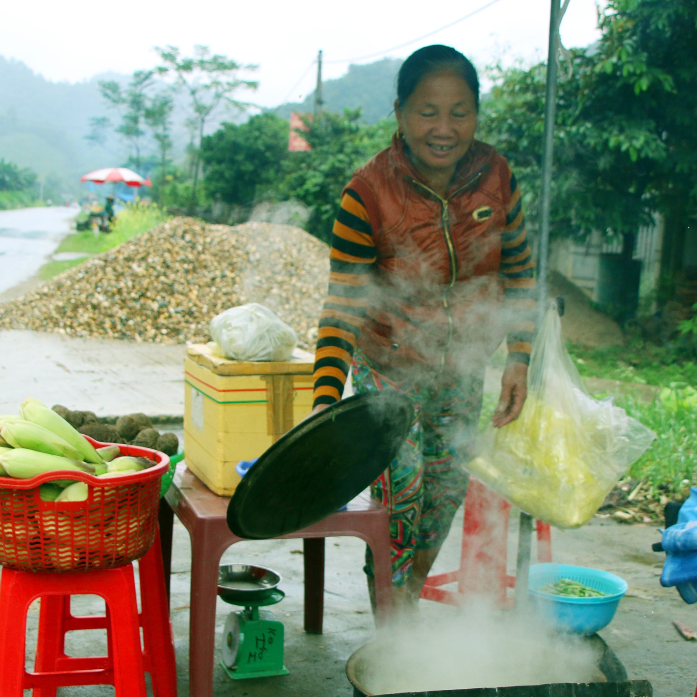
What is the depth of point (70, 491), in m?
1.739
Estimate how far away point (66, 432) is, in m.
1.976
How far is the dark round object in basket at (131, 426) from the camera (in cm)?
244.1
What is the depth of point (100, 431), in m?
2.383
